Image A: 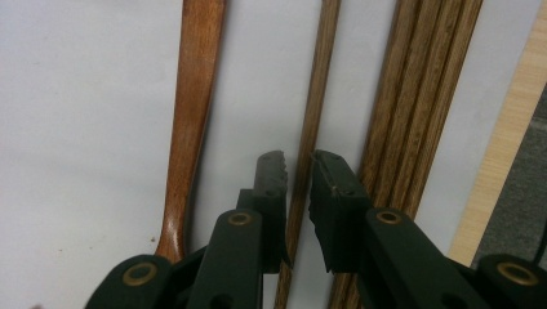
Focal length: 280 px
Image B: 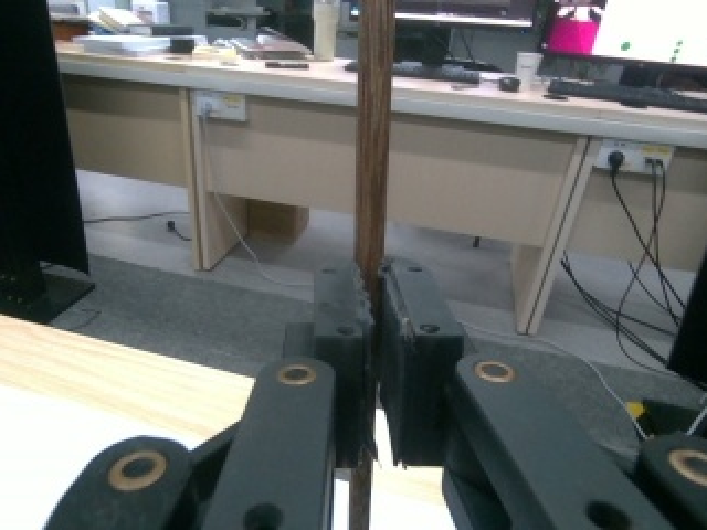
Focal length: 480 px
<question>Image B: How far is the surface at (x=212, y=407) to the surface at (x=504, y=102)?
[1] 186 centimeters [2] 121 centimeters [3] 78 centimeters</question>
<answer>[2]</answer>
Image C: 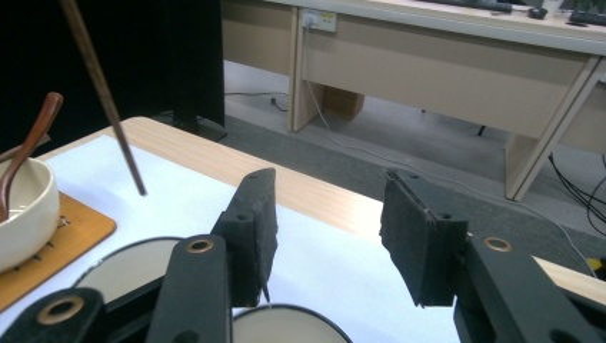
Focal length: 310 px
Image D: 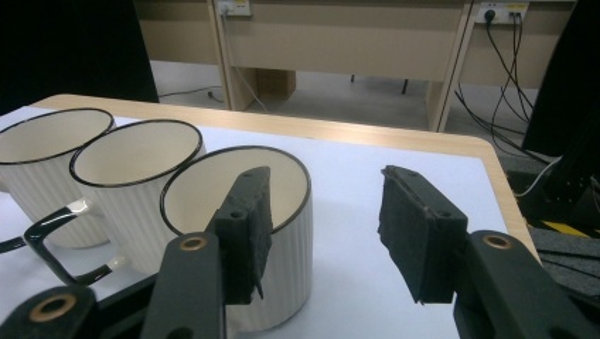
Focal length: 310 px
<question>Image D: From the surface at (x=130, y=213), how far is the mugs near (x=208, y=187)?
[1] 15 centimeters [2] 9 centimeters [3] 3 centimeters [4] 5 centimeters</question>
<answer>[4]</answer>
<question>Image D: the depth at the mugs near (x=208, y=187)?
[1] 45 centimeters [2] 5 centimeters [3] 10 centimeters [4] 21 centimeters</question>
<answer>[4]</answer>
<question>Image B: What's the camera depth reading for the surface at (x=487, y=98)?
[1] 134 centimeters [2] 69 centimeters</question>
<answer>[1]</answer>
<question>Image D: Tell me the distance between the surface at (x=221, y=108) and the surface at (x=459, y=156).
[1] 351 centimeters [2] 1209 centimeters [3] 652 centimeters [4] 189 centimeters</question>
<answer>[4]</answer>
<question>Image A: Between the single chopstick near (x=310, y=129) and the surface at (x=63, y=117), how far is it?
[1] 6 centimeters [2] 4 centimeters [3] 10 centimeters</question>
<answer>[3]</answer>
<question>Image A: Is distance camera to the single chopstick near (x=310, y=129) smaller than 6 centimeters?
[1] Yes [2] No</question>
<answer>[2]</answer>
